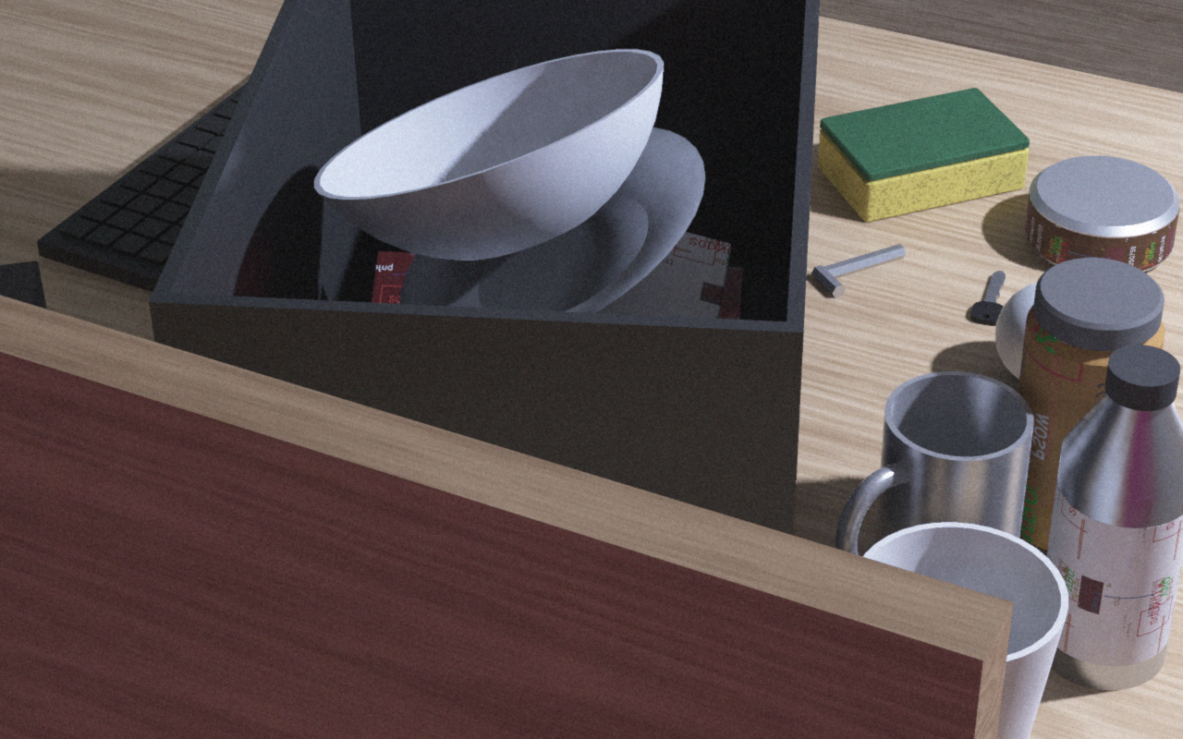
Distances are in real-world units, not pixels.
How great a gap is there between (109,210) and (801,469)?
1.484ft

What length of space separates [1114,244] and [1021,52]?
69.23 inches

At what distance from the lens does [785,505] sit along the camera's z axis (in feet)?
3.126

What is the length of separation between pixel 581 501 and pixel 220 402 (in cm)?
9.5

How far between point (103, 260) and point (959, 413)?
0.511 metres

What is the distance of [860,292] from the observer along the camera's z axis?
131.1 centimetres

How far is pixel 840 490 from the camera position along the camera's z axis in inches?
46.04

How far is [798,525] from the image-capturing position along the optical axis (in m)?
1.148

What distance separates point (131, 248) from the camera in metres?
1.328

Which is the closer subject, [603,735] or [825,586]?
[825,586]

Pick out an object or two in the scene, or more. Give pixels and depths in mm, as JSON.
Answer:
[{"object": "mug", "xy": [940, 479], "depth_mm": 1049}, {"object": "key", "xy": [989, 306], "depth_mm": 1292}]

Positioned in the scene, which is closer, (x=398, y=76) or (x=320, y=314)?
(x=320, y=314)

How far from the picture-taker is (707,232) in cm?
132.2

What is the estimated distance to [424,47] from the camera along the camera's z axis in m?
1.270

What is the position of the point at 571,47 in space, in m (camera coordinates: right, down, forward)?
(-0.011, -0.175, 1.260)

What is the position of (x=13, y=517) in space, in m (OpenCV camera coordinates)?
(-0.153, 0.039, 0.613)

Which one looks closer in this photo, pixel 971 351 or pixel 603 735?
pixel 603 735

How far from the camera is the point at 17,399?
58.5cm
